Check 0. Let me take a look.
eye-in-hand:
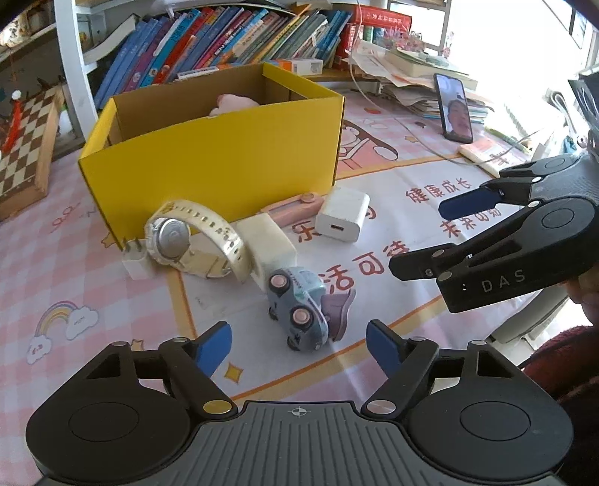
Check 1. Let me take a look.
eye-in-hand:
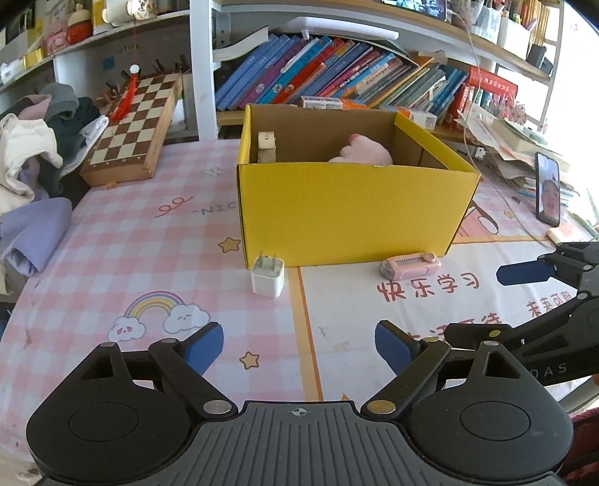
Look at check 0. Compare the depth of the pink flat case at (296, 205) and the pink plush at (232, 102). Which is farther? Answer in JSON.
{"estimate": "pink plush"}
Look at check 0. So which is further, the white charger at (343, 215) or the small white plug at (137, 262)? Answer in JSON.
{"estimate": "white charger"}
